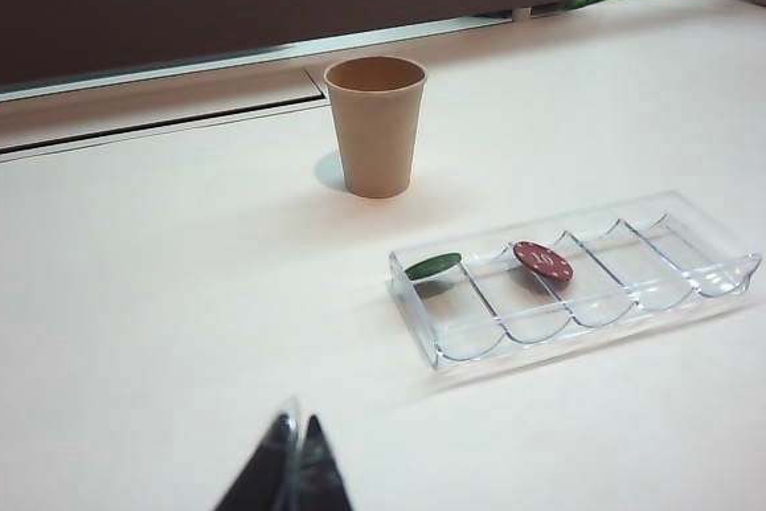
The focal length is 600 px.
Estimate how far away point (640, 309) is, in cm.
34.6
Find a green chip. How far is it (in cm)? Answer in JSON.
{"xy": [434, 266], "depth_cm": 35.8}
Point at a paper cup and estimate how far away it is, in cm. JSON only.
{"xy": [376, 126], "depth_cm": 41.6}
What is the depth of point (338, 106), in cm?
42.1
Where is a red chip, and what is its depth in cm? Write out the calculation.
Location: (541, 261)
Edge pixels: (515, 244), (572, 279)
Span in pixels = sqrt((572 - 515)^2 + (279 - 244)^2) = 67 px
Actual span: about 4.0 cm
Depth = focal length * actual span / span in pixels = 600 * 4.0 / 67 = 35.8 cm
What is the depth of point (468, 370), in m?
0.32
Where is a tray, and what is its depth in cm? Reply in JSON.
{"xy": [700, 264], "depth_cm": 37.9}
